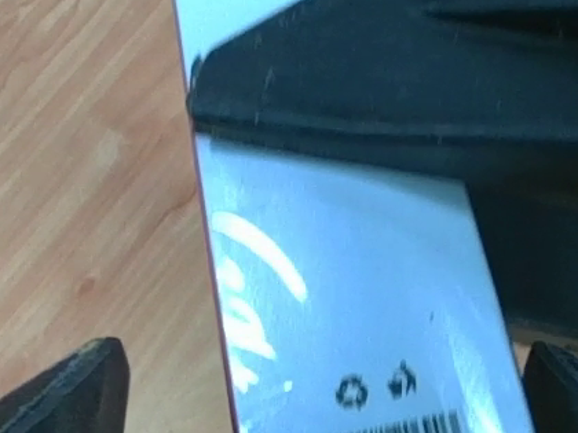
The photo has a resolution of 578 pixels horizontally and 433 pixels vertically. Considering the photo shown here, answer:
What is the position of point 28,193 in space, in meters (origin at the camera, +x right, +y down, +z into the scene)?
(-0.118, -0.010, 0.412)

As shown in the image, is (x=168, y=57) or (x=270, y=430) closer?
(x=270, y=430)

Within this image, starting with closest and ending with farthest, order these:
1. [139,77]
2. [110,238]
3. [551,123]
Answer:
1. [551,123]
2. [110,238]
3. [139,77]

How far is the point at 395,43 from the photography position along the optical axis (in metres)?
0.129

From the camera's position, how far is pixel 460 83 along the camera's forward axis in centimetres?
12.5

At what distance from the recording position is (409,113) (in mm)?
124

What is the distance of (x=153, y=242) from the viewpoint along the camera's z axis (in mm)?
398

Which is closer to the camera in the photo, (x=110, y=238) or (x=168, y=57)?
(x=110, y=238)

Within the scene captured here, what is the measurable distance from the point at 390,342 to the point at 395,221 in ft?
0.059

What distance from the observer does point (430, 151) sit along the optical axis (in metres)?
0.121

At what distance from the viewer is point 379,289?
4.82 inches

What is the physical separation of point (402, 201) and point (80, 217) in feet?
0.979

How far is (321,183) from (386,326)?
0.076 ft

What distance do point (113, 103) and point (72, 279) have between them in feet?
0.289

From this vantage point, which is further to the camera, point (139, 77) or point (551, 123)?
point (139, 77)

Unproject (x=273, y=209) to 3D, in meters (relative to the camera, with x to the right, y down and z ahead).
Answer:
(-0.002, -0.001, 0.128)

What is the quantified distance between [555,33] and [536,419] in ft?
0.201

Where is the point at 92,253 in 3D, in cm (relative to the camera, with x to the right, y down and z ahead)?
(-8.6, 1.7, 39.8)

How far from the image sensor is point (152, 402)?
371 mm

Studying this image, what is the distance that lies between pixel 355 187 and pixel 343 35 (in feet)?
0.073

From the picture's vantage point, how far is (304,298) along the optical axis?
0.123 metres

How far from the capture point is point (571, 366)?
13.1 cm

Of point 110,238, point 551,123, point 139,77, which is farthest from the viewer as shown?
point 139,77
